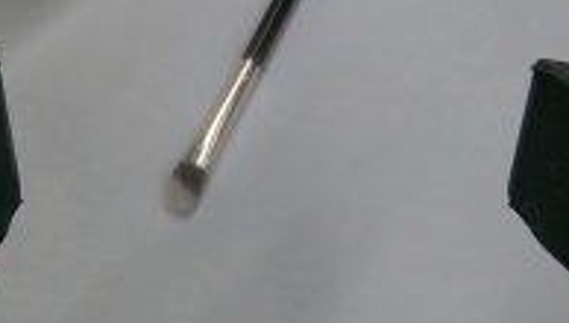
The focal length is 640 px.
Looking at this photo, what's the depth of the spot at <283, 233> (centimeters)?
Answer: 18.7 centimeters
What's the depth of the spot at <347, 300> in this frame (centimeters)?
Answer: 17.9 centimeters
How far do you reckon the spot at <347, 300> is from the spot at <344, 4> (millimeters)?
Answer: 105 millimeters
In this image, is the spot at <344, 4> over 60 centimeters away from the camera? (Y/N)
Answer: N
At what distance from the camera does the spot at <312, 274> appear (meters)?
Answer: 0.182 meters
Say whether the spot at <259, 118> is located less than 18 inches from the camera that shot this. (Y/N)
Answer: Y
